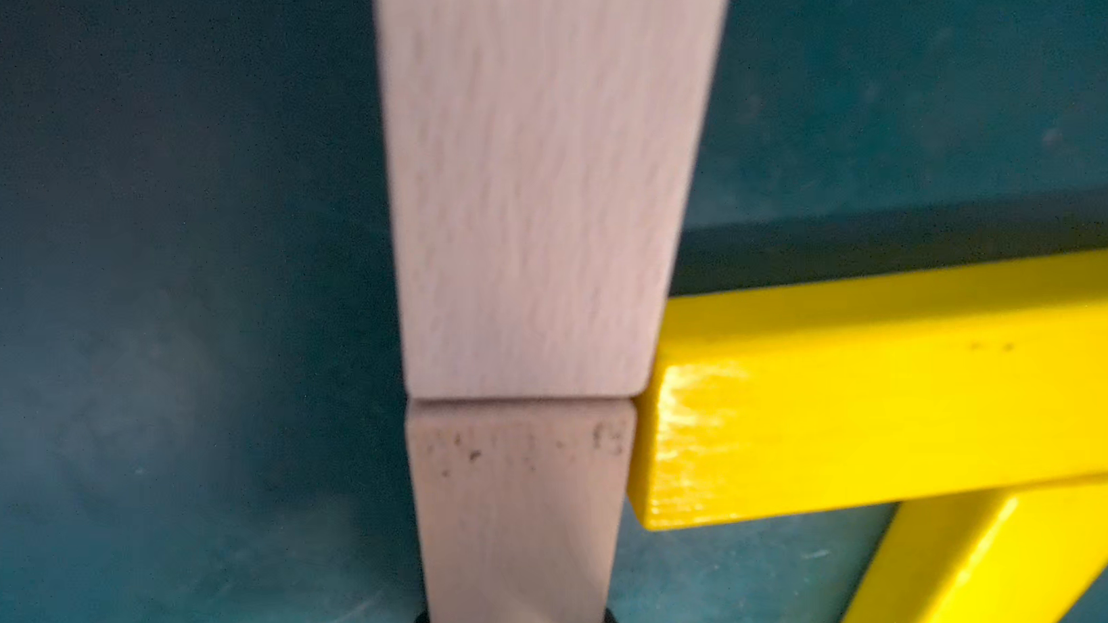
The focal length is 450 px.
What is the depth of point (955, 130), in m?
0.054
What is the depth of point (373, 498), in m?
0.077
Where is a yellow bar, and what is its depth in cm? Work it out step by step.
Position in the image: (844, 394)
Edge pixels: (889, 276), (914, 498)
Apparent size = √((914 - 889)² + (498 - 276)²) = 223 px
Physical size ≈ 3.1 cm
Distance from the camera = focal length · physical size / apparent size = 450 · 3.1 / 223 = 6.3 cm
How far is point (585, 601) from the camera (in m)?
0.072
